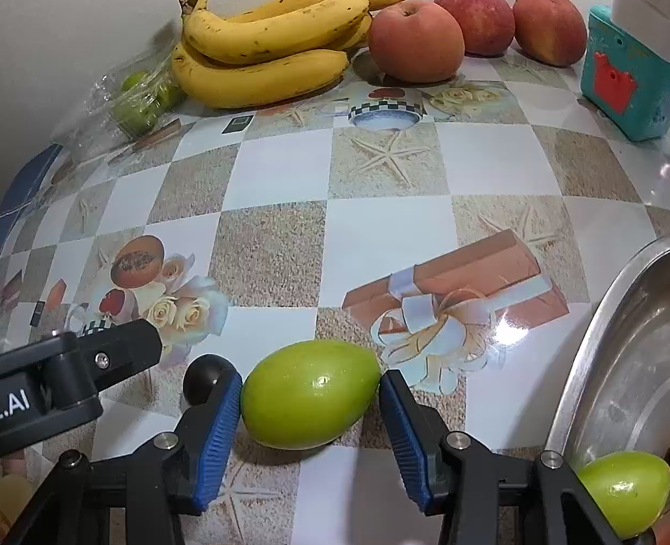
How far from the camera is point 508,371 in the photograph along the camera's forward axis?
0.398 feet

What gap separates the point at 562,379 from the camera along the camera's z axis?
0.113m

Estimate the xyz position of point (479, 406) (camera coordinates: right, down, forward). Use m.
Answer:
(0.060, 0.053, 0.118)

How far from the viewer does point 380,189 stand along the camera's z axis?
0.578 feet

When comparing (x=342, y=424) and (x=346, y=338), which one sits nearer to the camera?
(x=342, y=424)

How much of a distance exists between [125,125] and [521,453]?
0.406m

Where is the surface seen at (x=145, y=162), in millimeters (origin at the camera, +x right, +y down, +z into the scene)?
(-167, -102, 251)

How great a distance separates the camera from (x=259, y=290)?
0.164 meters

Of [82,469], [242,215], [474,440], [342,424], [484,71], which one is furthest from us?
[484,71]

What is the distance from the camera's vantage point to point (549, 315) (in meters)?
0.126

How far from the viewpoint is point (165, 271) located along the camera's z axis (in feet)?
0.609

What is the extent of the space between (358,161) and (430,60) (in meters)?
0.098

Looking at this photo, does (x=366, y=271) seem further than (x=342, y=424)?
Yes

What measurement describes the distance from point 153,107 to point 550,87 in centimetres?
36.2

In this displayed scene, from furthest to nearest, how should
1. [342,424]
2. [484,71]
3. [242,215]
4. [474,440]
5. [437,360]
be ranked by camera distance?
[484,71]
[242,215]
[437,360]
[342,424]
[474,440]

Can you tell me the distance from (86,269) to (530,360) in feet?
0.972

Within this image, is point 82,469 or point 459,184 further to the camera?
point 459,184

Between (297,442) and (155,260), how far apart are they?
15.2 cm

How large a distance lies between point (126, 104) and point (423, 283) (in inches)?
12.47

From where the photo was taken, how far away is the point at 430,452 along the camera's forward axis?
0.237 feet

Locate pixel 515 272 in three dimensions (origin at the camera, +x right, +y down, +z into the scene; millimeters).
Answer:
(85, -1, 139)

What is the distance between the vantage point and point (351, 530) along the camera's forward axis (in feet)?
0.342

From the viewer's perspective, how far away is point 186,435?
75mm
